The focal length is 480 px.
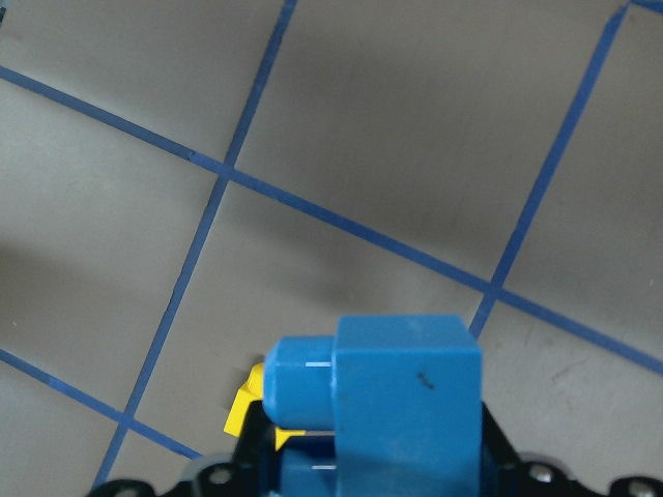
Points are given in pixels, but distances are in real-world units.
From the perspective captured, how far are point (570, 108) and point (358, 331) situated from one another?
31.9 cm

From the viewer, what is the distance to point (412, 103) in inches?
15.22

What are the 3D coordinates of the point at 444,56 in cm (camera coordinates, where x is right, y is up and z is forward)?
(8.8, 15.4, 38.1)

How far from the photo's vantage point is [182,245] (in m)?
0.417

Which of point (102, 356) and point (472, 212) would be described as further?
point (102, 356)

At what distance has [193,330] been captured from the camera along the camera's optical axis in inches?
16.56

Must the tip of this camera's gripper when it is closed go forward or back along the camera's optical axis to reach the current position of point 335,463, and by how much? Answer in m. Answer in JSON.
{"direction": "back", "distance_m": 0.020}

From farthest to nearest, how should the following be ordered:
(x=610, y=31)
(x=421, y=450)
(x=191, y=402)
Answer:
(x=191, y=402), (x=610, y=31), (x=421, y=450)

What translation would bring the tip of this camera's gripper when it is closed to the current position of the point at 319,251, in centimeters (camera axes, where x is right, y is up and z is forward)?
(-2.5, 5.7, 24.3)

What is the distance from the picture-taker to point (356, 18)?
15.27 inches

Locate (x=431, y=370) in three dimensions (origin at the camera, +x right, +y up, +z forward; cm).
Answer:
(2.6, -3.2, 12.8)

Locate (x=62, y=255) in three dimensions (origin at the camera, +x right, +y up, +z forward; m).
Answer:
(-0.244, -0.004, 0.432)

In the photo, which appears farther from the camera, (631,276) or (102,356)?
(102,356)

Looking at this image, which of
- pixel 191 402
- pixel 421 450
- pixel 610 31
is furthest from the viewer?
pixel 191 402

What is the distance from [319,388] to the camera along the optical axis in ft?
0.458

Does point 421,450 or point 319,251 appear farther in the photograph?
point 319,251

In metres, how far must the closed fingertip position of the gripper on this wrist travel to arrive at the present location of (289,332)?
0.256

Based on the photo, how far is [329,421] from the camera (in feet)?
0.460

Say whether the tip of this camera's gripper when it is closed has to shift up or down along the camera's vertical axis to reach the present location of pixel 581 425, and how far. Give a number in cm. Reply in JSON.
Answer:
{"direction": "down", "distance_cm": 8.3}

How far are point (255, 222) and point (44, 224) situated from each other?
0.196 metres

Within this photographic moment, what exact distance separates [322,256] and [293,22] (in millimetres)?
194

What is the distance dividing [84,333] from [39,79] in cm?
23.1

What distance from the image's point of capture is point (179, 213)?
41.6 cm

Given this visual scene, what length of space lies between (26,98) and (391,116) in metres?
0.324

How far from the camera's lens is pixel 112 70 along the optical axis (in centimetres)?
41.6

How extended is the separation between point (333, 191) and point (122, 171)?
0.186 metres

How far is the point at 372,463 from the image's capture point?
13.1 centimetres
